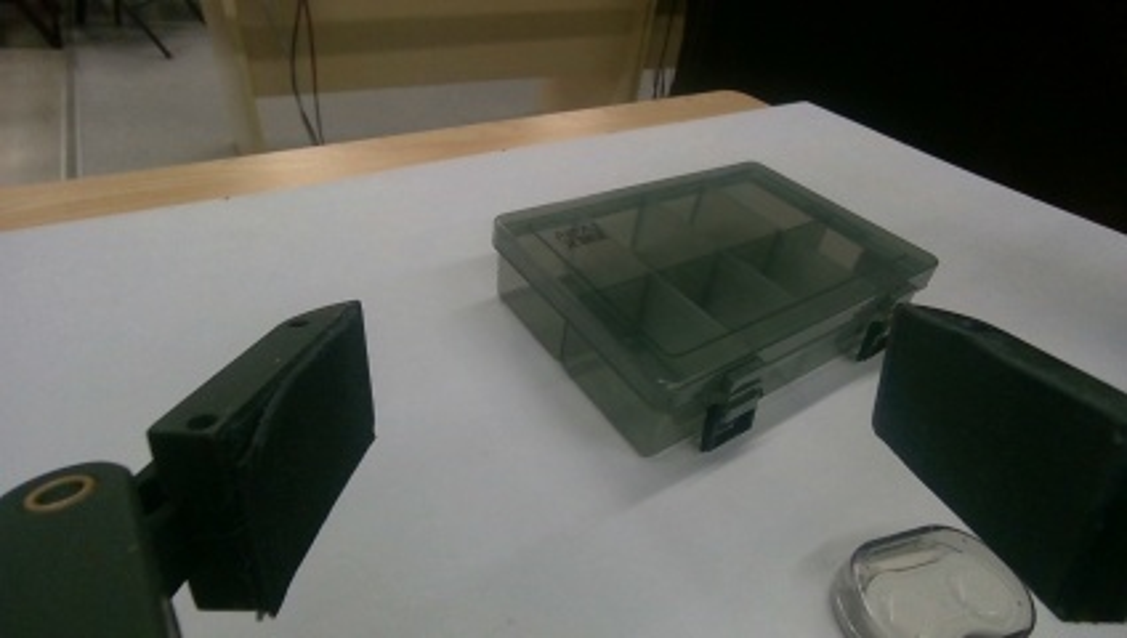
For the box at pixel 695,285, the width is 212 mm.
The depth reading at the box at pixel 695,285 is 273 mm.
